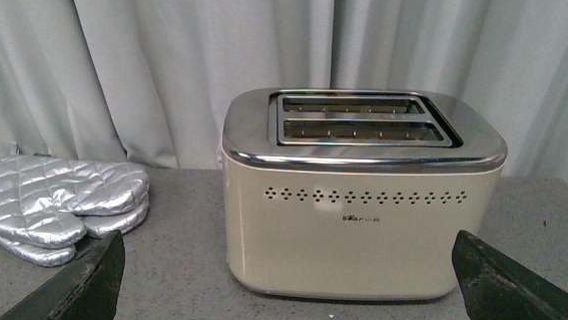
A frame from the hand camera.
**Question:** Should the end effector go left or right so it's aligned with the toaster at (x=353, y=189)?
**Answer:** That's right.

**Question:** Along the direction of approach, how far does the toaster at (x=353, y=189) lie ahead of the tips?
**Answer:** 195 mm or so.

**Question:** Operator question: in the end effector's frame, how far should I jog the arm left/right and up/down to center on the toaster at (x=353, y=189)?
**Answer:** The gripper should go 78 mm right and 123 mm down.

